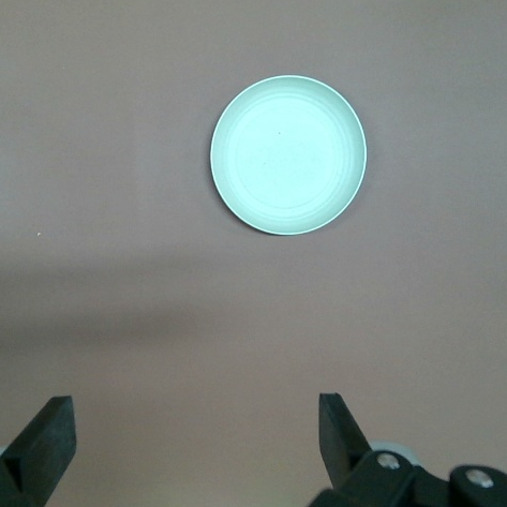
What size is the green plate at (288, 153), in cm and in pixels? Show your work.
True size ≈ 23.0 cm
Edge pixels: (288, 75), (288, 235)
Apparent size = 235 - 75 = 160 px
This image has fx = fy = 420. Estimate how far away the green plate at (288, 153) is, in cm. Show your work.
Depth = focal length · true size / apparent size = 420 · 23.0 / 160 = 60.4 cm
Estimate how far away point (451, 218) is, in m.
0.64
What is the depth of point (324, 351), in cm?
66.0
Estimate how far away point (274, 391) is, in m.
0.67
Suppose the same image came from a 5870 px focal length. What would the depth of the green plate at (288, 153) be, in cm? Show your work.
Depth = focal length · true size / apparent size = 5870 · 23.0 / 160 = 843.8 cm
